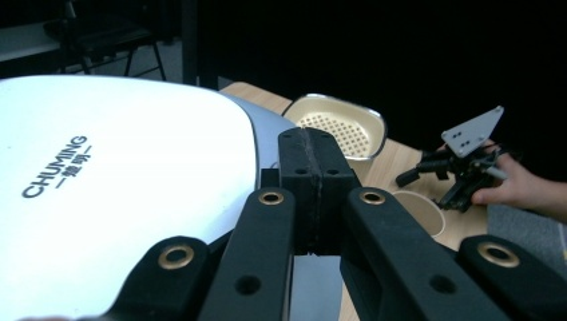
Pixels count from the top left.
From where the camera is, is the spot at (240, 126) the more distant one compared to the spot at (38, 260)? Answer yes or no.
Yes
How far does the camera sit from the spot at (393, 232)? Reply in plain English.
I'd say 6.5cm.
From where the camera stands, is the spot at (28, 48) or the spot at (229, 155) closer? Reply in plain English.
That's the spot at (229, 155).
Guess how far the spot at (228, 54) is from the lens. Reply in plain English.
It's 143.3cm away.
